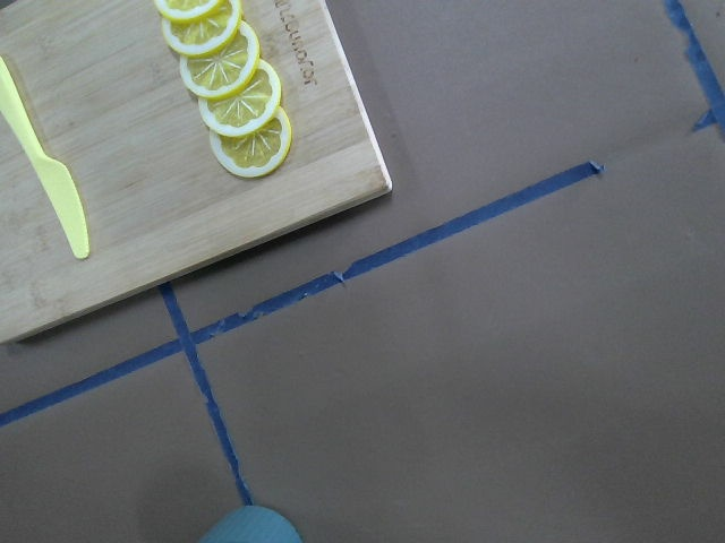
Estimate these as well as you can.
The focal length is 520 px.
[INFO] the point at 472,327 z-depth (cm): 35.9
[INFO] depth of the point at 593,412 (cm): 34.7
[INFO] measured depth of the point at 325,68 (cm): 35.8
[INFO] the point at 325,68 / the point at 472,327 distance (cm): 20.4
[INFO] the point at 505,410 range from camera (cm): 35.6
